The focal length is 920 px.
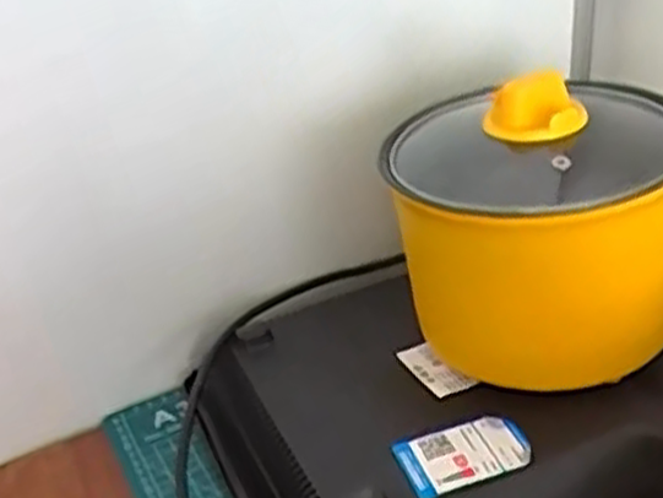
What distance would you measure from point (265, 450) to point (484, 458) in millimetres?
140

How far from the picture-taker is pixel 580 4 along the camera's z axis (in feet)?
2.25

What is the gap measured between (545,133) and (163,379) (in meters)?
0.35

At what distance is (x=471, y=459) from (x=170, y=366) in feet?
0.91

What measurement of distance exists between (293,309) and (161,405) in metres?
0.12

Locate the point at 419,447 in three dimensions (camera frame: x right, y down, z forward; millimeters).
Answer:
(47, 105, 489)

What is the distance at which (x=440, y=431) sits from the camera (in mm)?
502

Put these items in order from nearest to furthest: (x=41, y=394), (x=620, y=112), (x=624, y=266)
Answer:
(x=624, y=266) → (x=620, y=112) → (x=41, y=394)

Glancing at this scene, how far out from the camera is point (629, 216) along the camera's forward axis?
44.6cm

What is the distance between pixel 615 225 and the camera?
44.7cm

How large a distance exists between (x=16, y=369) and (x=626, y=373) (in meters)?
0.49

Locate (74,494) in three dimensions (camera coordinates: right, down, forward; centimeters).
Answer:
(-16.1, 15.4, 58.4)

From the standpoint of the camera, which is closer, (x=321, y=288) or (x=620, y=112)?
(x=620, y=112)

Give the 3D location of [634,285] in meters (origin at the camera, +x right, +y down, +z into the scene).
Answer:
(0.155, 0.019, 0.469)

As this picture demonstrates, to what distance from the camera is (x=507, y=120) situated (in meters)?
0.49

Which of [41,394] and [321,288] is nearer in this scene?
[321,288]

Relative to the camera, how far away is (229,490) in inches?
22.01

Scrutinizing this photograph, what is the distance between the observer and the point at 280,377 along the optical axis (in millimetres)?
598

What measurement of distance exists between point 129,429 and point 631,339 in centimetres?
34.2

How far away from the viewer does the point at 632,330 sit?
0.49 metres

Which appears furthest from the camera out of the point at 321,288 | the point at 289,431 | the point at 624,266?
the point at 321,288

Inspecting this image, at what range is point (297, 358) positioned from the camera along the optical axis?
608mm
